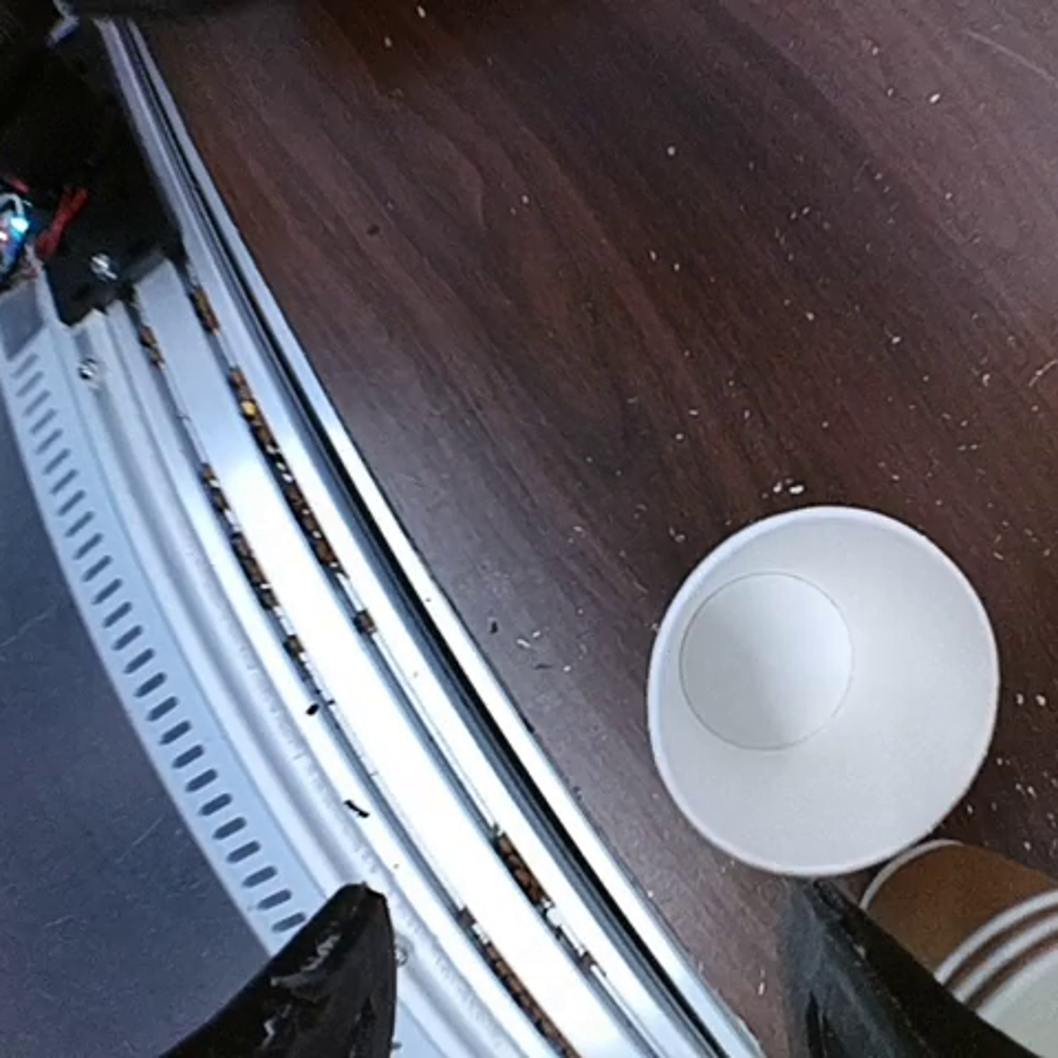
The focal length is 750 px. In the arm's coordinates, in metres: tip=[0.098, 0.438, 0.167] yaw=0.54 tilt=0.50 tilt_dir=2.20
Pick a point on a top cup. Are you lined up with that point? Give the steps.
Top cup: at (825, 671)
Spot straight below the gripper: (607, 723)
Error right in the picture ≈ 0.078 m
Error up in the picture ≈ 0.016 m
Picture right, in the arm's axes = (cos(yaw), sin(yaw)) = (cos(0.54), sin(0.54)) = (0.858, 0.514)
Picture up, in the arm's axes = (-sin(yaw), cos(yaw)) = (-0.514, 0.858)
Move = error right × picture right + error up × picture up = 0.078 × (0.858, 0.514) + 0.016 × (-0.514, 0.858) = (0.059, 0.054) m
Goal = tip + move = (0.098, 0.438) + (0.059, 0.054) = (0.157, 0.492) m
Distance to move = √(0.059² + 0.054²) = 0.080 m
Lined up (within 0.02 m)? 0.080 ≥ 0.02, so no
